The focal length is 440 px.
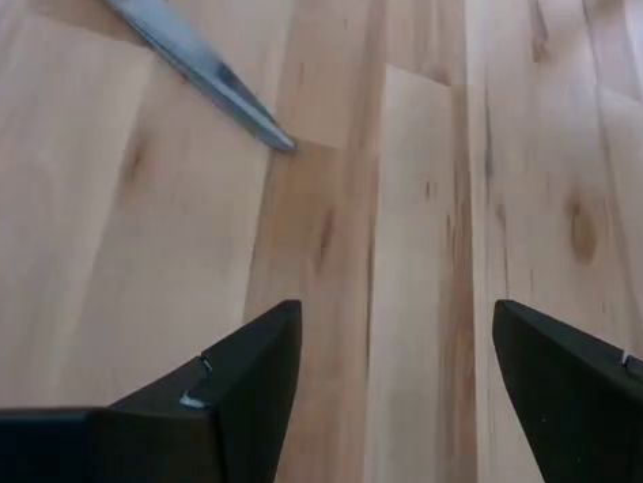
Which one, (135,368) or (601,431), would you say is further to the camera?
(135,368)

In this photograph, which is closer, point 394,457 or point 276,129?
point 394,457

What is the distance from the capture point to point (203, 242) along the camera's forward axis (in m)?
0.145

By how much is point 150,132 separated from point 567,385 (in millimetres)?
140

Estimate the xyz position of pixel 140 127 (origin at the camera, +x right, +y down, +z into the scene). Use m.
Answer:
(-0.059, -0.037, 0.151)

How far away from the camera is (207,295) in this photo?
141 millimetres

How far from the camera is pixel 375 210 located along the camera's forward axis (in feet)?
0.554

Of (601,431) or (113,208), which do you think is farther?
(113,208)

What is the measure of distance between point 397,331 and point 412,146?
7.8 cm

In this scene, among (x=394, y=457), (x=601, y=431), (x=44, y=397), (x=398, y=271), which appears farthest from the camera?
(x=398, y=271)

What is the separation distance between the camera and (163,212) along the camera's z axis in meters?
0.144

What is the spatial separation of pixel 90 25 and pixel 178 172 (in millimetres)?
59

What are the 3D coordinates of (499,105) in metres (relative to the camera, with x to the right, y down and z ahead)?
(0.088, -0.067, 0.210)

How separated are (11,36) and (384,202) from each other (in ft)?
0.433

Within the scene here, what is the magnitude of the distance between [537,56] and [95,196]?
0.226m

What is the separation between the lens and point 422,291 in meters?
0.164

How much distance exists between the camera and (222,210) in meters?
0.151

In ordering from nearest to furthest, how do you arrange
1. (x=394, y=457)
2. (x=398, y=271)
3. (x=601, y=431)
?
(x=601, y=431)
(x=394, y=457)
(x=398, y=271)

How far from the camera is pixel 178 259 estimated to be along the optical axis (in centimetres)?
14.2

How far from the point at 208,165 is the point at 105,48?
52 millimetres

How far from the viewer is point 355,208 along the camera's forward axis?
16.6 cm

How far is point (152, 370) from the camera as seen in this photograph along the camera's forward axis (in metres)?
0.130

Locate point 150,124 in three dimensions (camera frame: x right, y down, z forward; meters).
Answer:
(-0.056, -0.039, 0.152)
